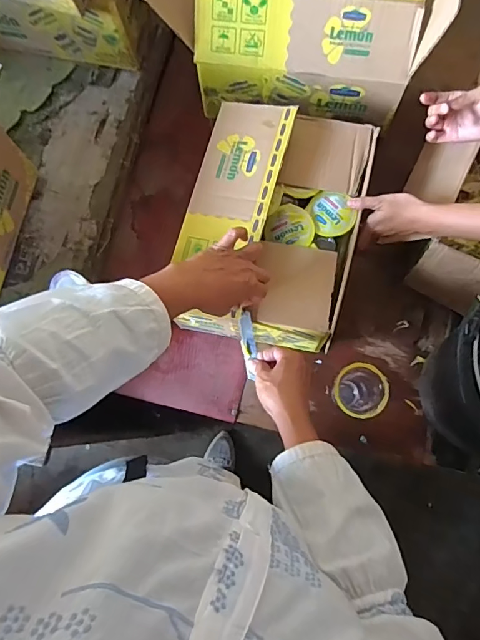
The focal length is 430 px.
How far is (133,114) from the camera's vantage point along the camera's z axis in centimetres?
77.3

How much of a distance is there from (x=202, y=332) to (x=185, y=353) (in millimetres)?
47

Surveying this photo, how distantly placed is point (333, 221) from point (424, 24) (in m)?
0.31

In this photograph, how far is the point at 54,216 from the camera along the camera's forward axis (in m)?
0.73

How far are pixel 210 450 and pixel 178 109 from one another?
92.4cm

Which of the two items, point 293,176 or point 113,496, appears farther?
point 293,176

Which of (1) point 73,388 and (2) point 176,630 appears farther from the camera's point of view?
(1) point 73,388

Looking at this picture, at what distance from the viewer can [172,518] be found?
0.880 feet

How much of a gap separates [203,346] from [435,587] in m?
1.14

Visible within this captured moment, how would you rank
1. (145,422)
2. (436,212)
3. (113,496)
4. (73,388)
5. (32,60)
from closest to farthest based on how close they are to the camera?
(113,496) < (73,388) < (436,212) < (32,60) < (145,422)

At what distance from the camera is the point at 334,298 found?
595mm

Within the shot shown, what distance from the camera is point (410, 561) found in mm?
1295

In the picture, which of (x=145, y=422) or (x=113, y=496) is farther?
(x=145, y=422)

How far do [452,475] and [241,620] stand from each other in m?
1.33

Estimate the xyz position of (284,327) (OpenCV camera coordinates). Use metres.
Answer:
(0.064, 0.011, 0.600)

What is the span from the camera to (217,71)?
0.71m

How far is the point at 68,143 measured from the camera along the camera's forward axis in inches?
30.01

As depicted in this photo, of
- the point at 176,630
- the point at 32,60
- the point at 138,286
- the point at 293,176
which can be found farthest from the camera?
the point at 32,60

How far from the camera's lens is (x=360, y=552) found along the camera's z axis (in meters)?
0.39

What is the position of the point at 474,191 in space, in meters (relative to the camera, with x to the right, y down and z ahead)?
(0.375, -0.205, 0.682)

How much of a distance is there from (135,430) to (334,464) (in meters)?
0.96

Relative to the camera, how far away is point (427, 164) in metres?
0.70

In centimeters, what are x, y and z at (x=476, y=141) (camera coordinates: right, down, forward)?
(35.1, -26.4, 63.3)
